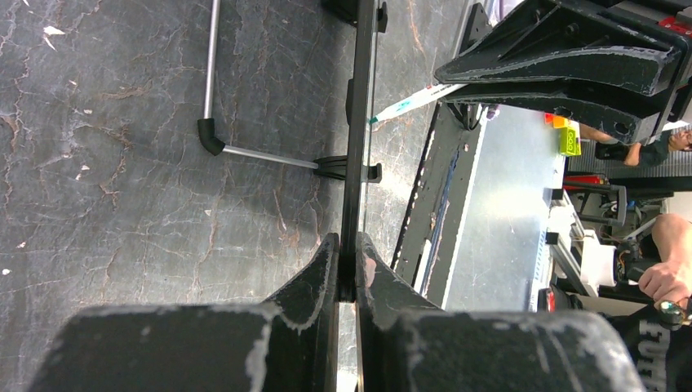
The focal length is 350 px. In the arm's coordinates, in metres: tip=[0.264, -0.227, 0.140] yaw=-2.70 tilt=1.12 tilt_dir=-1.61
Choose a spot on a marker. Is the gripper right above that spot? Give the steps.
Marker: at (433, 91)
Where the gripper would land: (215, 231)
Error right in the image ≈ 0.103 m
Error up in the image ≈ 0.094 m
Image right, in the arm's axes = (cos(yaw), sin(yaw)) = (cos(-2.70), sin(-2.70)) = (-0.904, -0.427)
Image up, in the arm's axes = (-sin(yaw), cos(yaw)) = (0.427, -0.904)
Move = error right * image right + error up * image up = 0.103 * (-0.904, -0.427) + 0.094 * (0.427, -0.904) = (-0.053, -0.129) m
Target = tip + move = (0.264, -0.227) + (-0.053, -0.129) = (0.211, -0.356) m
Length of the move = sqrt((-0.053)^2 + (-0.129)^2) = 0.139 m
Lined up (within 0.02 m)? 0.139 >= 0.02, so no
